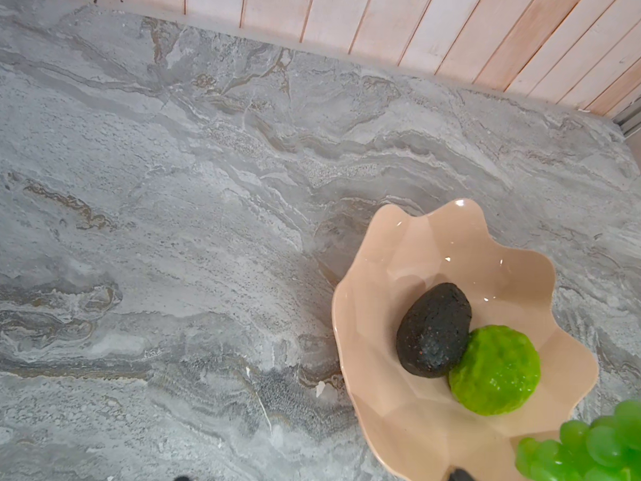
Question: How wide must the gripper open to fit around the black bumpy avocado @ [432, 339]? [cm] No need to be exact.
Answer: About 5 centimetres.

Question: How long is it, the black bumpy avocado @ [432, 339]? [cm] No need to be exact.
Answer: About 8 centimetres.

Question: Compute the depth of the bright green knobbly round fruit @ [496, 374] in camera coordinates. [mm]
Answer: About 285 millimetres.

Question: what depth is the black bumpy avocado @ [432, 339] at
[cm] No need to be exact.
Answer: About 29 centimetres.

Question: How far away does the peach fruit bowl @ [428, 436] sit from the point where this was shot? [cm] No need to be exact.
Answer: About 30 centimetres.

